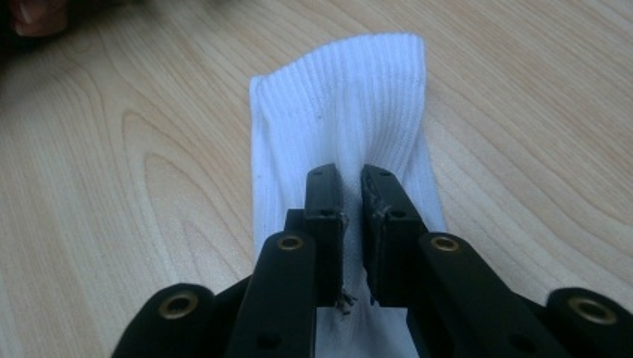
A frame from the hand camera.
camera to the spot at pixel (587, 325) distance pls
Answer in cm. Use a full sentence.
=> The depth of the spot at pixel (587, 325) is 5.1 centimetres.
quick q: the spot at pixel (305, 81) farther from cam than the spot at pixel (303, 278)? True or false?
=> true
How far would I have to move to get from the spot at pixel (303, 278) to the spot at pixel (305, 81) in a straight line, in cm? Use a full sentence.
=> A straight line from the spot at pixel (303, 278) to the spot at pixel (305, 81) would be 9.4 centimetres long.
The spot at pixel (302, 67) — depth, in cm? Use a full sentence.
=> Looking through the camera, the spot at pixel (302, 67) is about 13.6 centimetres away.
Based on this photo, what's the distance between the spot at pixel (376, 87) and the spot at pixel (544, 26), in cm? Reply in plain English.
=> Straight-line distance, the spot at pixel (376, 87) to the spot at pixel (544, 26): 9.9 centimetres.
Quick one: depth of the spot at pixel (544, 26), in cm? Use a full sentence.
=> The camera sees the spot at pixel (544, 26) at a depth of 15.3 centimetres.
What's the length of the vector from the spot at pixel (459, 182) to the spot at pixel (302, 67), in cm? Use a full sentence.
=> From the spot at pixel (459, 182) to the spot at pixel (302, 67) it is 7.9 centimetres.
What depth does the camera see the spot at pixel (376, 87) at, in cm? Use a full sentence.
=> The camera is separated from the spot at pixel (376, 87) by 12.2 centimetres.
